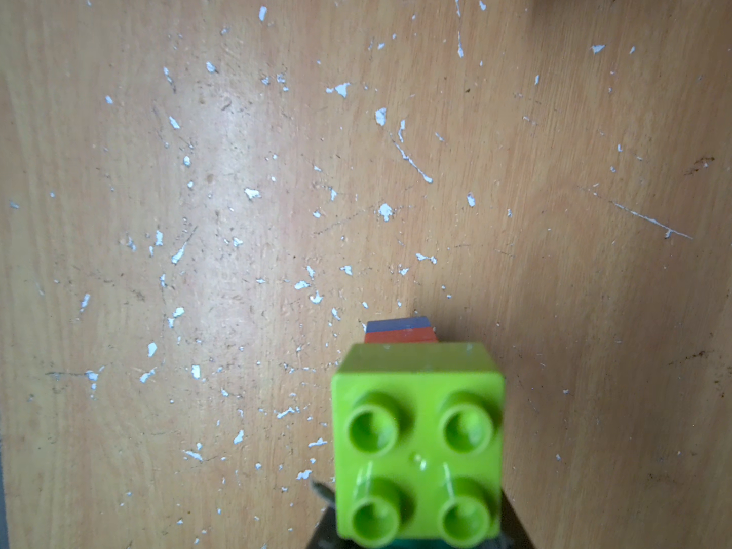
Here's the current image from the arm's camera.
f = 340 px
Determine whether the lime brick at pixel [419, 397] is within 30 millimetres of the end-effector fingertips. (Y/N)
N
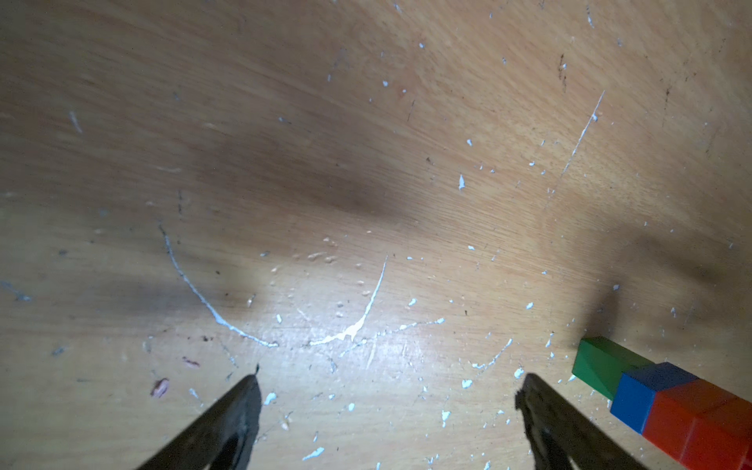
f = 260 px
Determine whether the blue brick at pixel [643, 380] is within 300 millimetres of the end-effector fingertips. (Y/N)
Y
